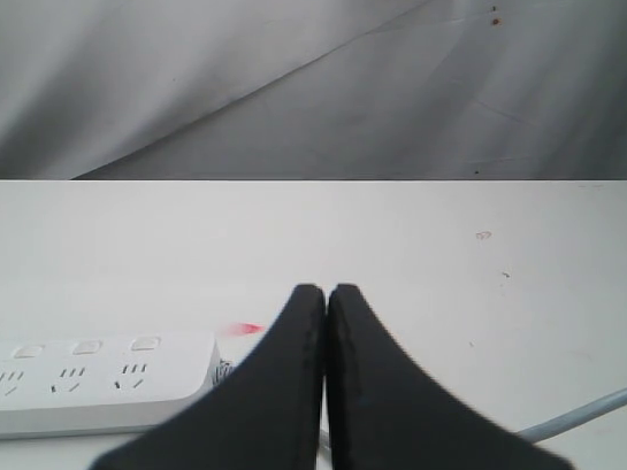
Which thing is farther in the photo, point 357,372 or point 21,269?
point 21,269

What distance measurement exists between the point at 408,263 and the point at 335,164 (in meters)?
0.505

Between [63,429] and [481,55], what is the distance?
2.449ft

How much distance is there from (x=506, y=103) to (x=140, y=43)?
609mm

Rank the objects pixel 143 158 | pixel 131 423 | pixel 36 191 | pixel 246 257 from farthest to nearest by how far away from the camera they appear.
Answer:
1. pixel 143 158
2. pixel 36 191
3. pixel 246 257
4. pixel 131 423

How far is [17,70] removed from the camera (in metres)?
1.013

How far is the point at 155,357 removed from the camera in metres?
0.400

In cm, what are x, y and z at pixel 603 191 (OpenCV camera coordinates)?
(31.5, -4.8, 61.7)

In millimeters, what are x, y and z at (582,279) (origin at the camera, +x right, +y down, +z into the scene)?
(227, 37, 484)

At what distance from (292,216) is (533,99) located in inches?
19.03

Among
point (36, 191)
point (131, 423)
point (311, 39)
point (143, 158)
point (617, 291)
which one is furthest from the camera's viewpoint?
point (143, 158)

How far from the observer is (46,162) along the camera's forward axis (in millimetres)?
1125

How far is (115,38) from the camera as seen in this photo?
94.5 centimetres

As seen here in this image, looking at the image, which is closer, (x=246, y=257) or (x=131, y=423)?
(x=131, y=423)

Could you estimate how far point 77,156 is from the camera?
3.628 ft

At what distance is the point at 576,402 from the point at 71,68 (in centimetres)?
94.7

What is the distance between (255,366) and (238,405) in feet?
0.039

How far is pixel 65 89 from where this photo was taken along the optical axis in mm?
1018

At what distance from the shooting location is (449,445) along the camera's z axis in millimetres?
61

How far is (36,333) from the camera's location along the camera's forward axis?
1.559ft

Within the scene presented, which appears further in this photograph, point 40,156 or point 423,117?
point 40,156

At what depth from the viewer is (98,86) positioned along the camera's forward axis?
100.3 cm

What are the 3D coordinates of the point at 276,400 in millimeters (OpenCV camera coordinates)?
(-5, 21, 73)
